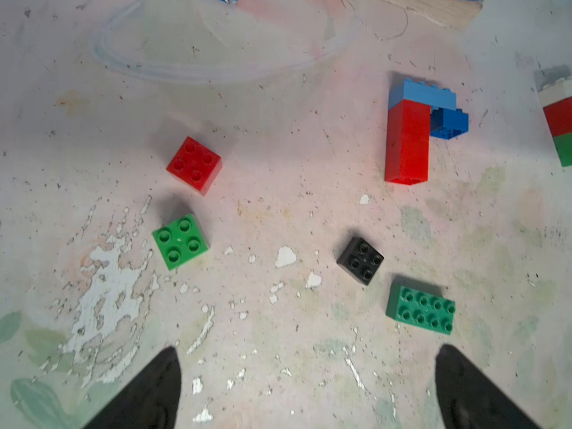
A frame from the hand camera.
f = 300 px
Prompt: Farther from the gripper's fingertips: the green square located at (180, 241) or the black square brick located at (360, 259)?
Response: The black square brick.

Prompt: how far and which way, in camera directions (left/right, up/down, forward/back), is the black square brick located at (360, 259) from the red square located at (193, 164)?
Response: Right by 14 cm, down by 8 cm, forward by 4 cm.

